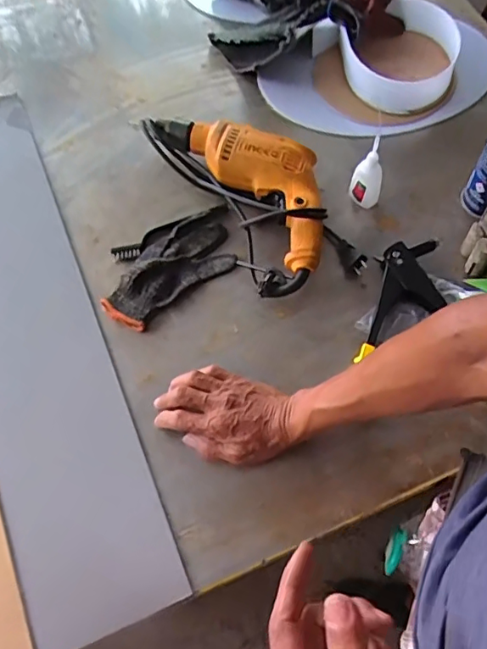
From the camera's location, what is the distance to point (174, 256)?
27.80 inches

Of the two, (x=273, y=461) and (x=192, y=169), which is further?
(x=192, y=169)

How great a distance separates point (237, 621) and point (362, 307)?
0.82 meters

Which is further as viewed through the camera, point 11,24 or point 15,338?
point 11,24

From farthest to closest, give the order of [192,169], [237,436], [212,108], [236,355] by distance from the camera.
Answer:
[212,108] > [192,169] > [236,355] > [237,436]

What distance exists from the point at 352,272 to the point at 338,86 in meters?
0.33

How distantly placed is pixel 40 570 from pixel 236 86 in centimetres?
71.9

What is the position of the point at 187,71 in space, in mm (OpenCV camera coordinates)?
(-84, -396, 894)

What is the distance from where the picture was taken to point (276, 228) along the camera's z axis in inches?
29.12

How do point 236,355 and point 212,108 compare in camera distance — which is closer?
point 236,355

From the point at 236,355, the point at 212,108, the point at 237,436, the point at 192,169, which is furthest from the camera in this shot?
the point at 212,108

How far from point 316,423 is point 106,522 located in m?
0.24

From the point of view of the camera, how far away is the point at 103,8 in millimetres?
956

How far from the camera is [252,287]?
696 mm

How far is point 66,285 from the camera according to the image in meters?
0.71

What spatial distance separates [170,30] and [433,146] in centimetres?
46.7

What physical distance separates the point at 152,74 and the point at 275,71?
0.645ft

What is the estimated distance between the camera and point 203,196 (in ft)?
2.49

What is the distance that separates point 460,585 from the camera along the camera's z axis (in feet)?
1.24

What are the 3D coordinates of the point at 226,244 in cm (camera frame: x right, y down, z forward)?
(-2.1, -10.3, 72.7)

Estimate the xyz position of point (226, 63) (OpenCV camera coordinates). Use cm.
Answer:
(-2.5, -41.0, 89.1)

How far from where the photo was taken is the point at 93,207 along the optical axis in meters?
0.77

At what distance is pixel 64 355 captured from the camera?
0.67 m
